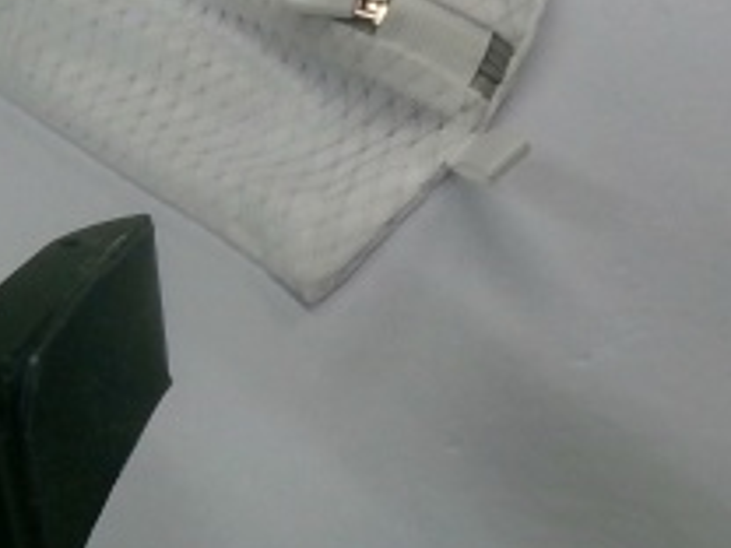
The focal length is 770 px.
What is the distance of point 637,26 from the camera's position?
0.610 feet

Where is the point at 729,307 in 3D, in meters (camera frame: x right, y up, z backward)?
(0.075, -0.007, -0.152)

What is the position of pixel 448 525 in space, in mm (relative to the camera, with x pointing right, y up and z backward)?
(15, -46, -142)

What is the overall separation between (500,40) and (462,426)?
0.309 ft

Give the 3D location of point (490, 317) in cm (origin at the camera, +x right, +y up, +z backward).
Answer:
(2.6, -0.9, -15.9)

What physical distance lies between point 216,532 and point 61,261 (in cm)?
7.7

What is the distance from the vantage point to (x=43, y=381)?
7.3 centimetres

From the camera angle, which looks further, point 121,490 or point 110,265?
point 121,490

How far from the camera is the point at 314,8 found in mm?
191

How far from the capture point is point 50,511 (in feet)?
0.245

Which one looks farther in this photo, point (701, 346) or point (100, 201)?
point (100, 201)

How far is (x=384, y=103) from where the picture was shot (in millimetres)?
185

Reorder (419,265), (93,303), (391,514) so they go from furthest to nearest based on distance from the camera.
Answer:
(419,265) → (391,514) → (93,303)

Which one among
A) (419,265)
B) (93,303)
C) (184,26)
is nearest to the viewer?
(93,303)

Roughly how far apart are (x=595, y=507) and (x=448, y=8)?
0.122 metres

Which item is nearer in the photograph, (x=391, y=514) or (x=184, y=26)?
(x=391, y=514)

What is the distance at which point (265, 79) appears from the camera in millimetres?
195

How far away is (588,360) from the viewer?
152mm

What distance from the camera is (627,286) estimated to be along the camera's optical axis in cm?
15.8

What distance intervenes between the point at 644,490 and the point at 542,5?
0.119 meters

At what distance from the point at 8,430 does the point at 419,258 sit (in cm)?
10.8

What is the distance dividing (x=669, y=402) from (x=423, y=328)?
2.00 inches

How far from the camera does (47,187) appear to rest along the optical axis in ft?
0.613
